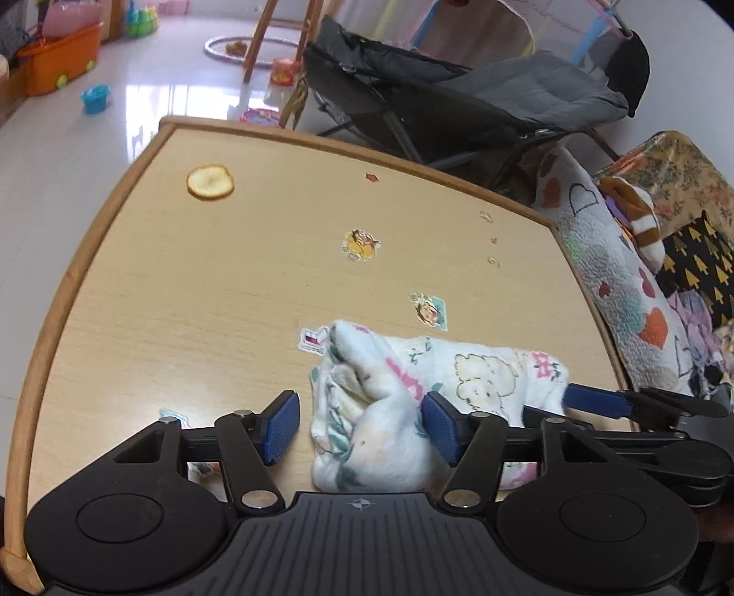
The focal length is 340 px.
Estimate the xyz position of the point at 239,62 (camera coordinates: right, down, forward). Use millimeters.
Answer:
(-697, -1439, 1451)

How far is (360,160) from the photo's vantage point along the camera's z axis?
0.327 m

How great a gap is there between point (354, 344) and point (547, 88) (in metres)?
1.040

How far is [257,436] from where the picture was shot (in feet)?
0.318

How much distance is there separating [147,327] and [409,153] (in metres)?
0.670

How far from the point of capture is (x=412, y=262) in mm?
262

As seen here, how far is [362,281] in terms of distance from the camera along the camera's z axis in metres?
0.233

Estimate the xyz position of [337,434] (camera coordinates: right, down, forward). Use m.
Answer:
(-0.011, 0.047, 0.135)

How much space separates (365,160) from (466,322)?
7.81 inches

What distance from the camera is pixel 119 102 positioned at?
0.997m

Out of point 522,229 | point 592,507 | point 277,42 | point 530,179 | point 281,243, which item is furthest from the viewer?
point 277,42

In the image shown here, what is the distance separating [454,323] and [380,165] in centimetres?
19.3

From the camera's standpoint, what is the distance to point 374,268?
24.4cm

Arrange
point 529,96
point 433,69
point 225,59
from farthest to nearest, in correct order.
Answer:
1. point 225,59
2. point 433,69
3. point 529,96

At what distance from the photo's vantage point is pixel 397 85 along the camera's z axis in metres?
0.550

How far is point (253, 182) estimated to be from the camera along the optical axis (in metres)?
0.254

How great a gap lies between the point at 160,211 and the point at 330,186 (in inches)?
5.63

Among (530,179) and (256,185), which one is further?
(530,179)

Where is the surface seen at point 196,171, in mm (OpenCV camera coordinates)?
(-133, -117, 235)

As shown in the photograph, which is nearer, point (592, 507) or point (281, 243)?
point (592, 507)

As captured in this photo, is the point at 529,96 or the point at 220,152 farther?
the point at 529,96

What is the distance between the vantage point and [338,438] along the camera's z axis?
0.134 m

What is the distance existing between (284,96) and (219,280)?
1.555 m
